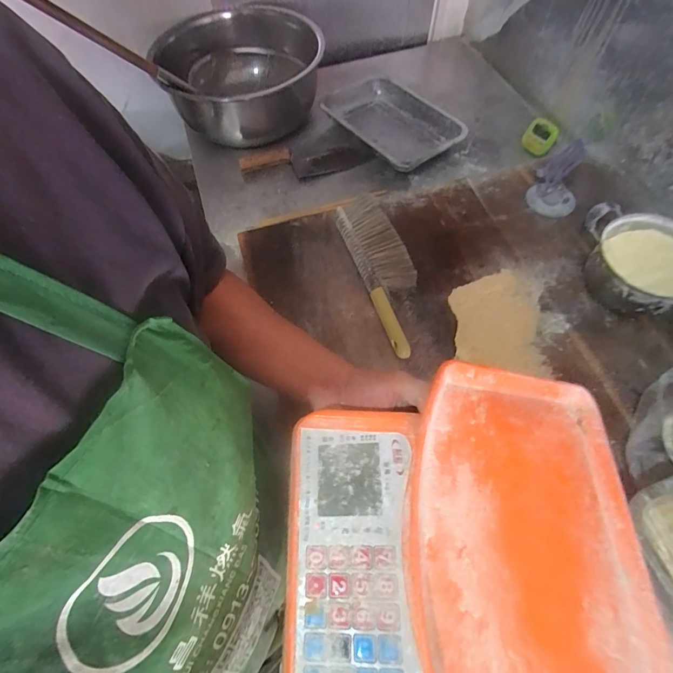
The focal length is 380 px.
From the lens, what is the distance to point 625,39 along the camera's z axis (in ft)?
2.15

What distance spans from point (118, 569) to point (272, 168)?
2.614 feet

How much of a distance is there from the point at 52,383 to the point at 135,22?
100.4cm

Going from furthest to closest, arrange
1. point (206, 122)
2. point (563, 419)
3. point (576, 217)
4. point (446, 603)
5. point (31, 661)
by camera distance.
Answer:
point (206, 122), point (576, 217), point (563, 419), point (446, 603), point (31, 661)

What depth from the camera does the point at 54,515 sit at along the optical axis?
0.511 feet

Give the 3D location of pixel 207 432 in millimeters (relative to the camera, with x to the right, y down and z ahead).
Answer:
(-80, 59, 235)

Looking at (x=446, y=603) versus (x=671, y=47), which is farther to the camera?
(x=671, y=47)

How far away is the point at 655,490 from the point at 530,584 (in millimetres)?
247

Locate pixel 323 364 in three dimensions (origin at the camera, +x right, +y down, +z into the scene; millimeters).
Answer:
(-13, 27, 365)

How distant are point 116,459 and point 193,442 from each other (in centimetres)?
4.9

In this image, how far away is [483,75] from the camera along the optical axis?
97.0 centimetres

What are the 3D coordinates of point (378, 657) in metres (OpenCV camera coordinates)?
(0.028, 0.215, 0.254)

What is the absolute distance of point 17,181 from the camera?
0.16 metres

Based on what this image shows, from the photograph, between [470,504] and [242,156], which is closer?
[470,504]

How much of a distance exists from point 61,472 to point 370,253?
0.55m

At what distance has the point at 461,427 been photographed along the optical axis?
299mm

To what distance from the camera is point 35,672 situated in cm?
15.6

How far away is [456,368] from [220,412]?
0.19m

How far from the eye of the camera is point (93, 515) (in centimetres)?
17.1

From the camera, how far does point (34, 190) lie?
0.17 meters

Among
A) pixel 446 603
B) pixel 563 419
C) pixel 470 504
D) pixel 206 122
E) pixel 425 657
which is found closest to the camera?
pixel 425 657

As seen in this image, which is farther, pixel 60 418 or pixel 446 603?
pixel 446 603

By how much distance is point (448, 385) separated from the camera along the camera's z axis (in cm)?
31.4
